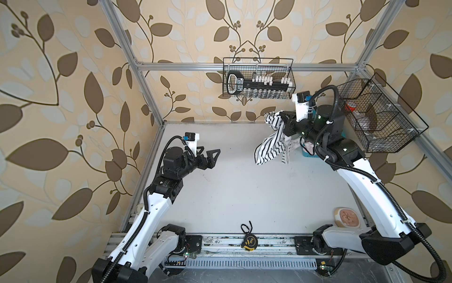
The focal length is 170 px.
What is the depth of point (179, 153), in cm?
55.3
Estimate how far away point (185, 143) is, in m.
0.629
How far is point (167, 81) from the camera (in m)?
1.021
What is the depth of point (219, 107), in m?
1.174
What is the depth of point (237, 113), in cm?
119.9
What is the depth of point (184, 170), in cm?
60.9
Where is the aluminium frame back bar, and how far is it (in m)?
(136, 67), 0.927 m
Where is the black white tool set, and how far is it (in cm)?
(258, 86), 85.0 cm
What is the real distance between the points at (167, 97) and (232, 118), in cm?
45.5
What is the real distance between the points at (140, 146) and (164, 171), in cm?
55.3
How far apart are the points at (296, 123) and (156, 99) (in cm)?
92.0
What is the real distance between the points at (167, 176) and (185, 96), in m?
0.666
